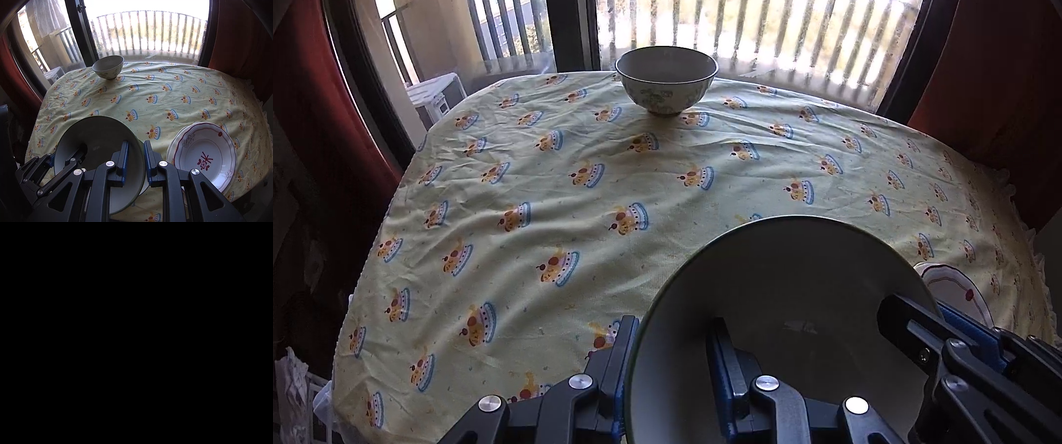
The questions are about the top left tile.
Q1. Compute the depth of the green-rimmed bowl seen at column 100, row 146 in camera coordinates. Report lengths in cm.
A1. 14 centimeters

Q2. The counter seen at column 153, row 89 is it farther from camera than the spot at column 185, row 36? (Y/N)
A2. N

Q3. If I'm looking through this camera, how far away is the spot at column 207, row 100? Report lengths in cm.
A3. 31 centimeters

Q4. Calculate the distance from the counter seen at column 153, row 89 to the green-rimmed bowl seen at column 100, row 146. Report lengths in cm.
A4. 28 centimeters

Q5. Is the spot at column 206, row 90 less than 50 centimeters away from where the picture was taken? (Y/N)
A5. Y

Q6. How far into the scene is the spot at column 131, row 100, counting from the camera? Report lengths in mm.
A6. 332 millimeters

